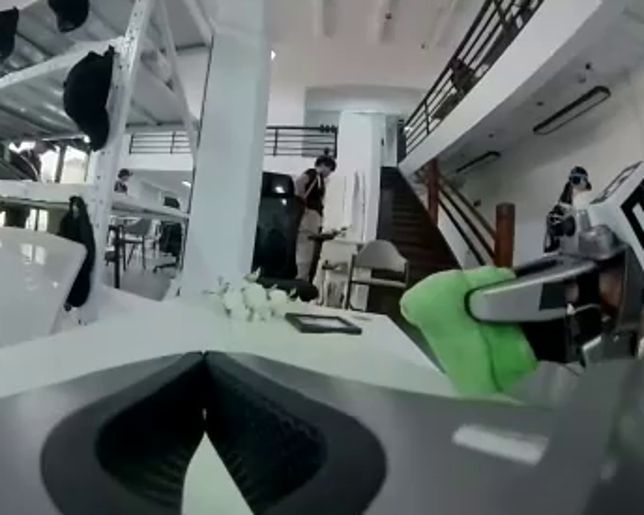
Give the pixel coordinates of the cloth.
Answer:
(476, 326)

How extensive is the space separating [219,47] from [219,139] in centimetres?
42.5

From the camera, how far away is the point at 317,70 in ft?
17.60

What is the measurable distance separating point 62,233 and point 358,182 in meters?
3.17

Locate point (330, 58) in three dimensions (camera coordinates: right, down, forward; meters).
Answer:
(0.466, -4.082, 5.296)

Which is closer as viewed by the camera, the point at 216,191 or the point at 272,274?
the point at 216,191

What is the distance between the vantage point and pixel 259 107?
98.0cm

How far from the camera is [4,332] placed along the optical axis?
1.155ft

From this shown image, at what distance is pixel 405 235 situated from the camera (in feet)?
14.67

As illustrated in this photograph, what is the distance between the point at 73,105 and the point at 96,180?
0.618 ft

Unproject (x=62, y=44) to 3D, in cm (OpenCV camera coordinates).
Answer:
(-117.1, -106.7, 72.7)

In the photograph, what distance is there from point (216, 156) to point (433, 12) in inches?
234.95

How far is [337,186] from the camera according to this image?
3674 millimetres

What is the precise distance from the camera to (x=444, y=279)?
0.854ft

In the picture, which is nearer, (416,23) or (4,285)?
(4,285)

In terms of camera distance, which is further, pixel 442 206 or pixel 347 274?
pixel 442 206

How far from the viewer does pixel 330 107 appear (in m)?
5.87

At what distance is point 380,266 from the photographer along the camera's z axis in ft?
9.13
